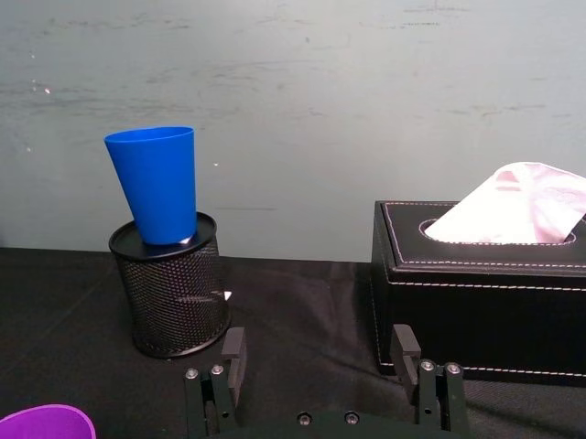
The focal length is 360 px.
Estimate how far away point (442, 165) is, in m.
0.624
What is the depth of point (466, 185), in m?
0.632
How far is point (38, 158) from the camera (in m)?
0.751
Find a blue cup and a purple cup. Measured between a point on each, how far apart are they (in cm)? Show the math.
Blue cup: at (153, 159), depth ≈ 24.4 cm
Purple cup: at (56, 421), depth ≈ 16.5 cm
Gap across the image ≈ 13.5 cm
Depth gap = 24.4 − 16.5 = 7.9 cm
Straight-line distance = √(gap across the image² + depth gap²) = √(13.5² + 7.9²) = 15.6 cm
